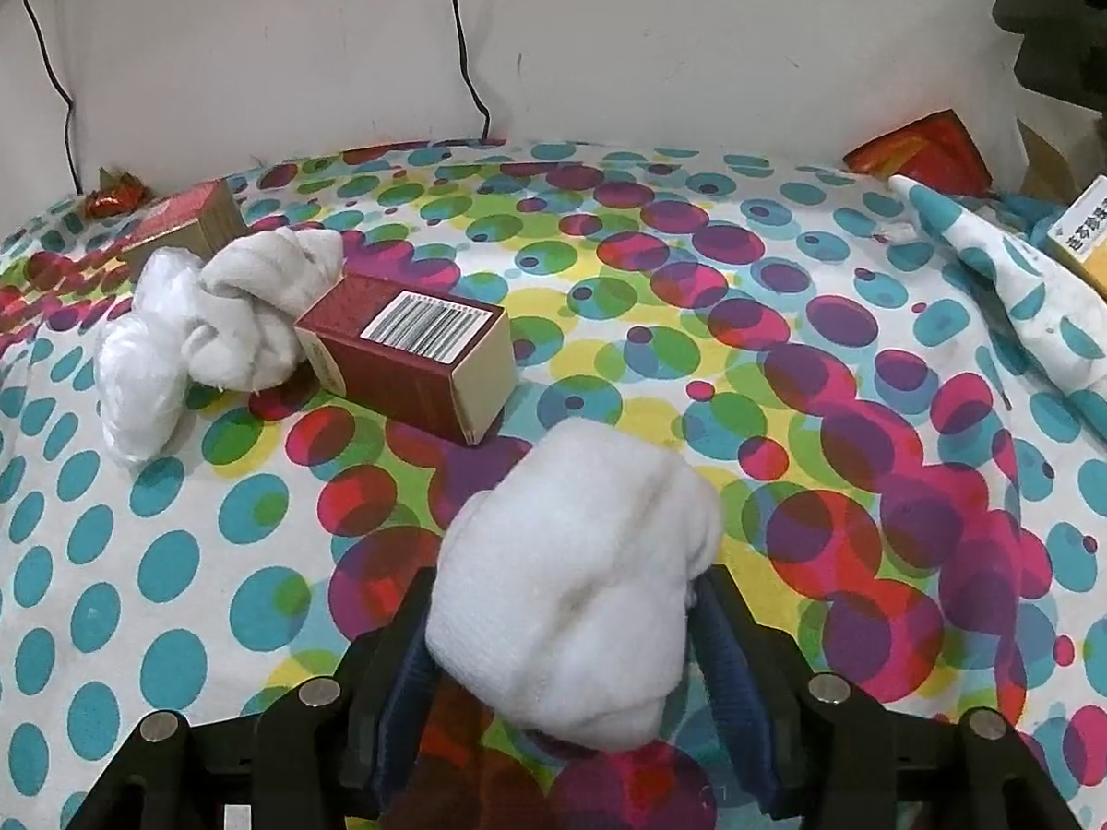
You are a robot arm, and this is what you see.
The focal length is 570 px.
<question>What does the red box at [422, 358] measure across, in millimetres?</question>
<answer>38 mm</answer>
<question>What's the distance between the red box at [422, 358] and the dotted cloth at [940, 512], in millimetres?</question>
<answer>144 mm</answer>
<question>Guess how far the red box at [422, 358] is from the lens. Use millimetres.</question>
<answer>139 mm</answer>
